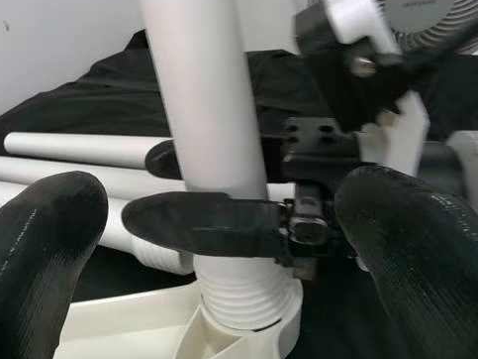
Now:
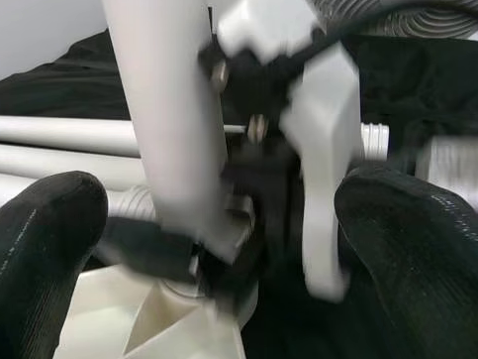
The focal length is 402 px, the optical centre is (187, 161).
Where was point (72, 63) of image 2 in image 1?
[94, 82]
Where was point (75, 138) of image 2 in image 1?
[98, 153]
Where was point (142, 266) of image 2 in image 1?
moved
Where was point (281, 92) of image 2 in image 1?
moved
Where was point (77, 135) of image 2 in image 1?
[100, 150]
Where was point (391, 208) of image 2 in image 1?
on the gripper
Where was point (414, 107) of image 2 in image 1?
hidden
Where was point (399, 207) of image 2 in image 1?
on the gripper
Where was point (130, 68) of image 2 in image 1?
moved
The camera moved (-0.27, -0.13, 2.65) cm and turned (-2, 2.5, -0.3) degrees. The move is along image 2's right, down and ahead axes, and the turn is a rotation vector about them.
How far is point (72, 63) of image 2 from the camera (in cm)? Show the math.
Same point in image 1: (94, 82)
Lens distortion: small
Corrected for the turn = (94, 82) rotated by (2, -2.5, 0.3) degrees = (75, 66)
Parallax in x = 75 − 72 = 3 px, too small to triangulate
Depth ≈ 61.1 cm
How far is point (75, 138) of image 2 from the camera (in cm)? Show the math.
Same point in image 1: (98, 153)
Lens distortion: small
Corrected for the turn = (98, 153) rotated by (2, -2.5, 0.3) degrees = (79, 138)
Parallax in x = 79 − 75 = 4 px, too small to triangulate
Depth ≈ 37.6 cm
